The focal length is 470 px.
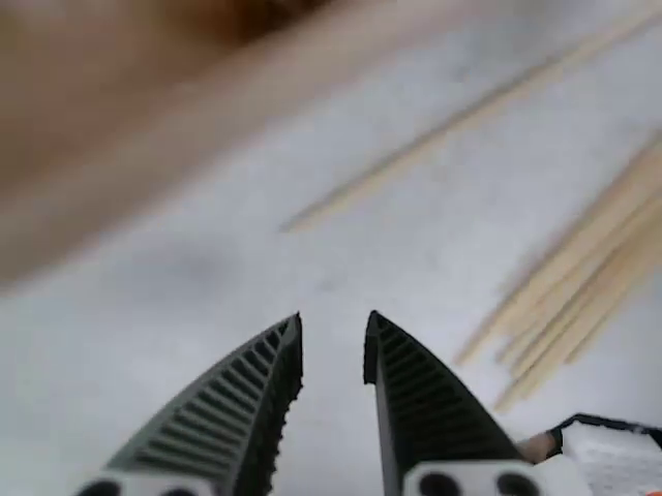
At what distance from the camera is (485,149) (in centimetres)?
19.0

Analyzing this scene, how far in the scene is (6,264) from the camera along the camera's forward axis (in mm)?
205

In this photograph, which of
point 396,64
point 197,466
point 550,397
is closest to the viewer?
point 197,466

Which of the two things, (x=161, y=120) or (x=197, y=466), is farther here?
(x=161, y=120)

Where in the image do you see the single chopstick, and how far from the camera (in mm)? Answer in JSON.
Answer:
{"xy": [465, 118], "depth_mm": 185}

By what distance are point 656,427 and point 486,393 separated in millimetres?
104

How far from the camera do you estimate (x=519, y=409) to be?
251 millimetres

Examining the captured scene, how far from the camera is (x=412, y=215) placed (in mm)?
201

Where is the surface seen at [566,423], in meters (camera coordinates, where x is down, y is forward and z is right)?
(0.094, 0.255, 0.128)

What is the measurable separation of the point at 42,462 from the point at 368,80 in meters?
0.26

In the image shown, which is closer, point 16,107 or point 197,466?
point 197,466

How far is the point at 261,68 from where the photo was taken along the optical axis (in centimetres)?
17.5

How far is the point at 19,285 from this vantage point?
0.685 ft

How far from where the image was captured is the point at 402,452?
0.273ft

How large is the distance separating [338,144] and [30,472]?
246mm

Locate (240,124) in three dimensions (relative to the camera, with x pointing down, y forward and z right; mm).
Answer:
(-49, 183, -36)

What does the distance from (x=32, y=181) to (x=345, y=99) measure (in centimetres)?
13.1

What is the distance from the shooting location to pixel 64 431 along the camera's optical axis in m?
0.24
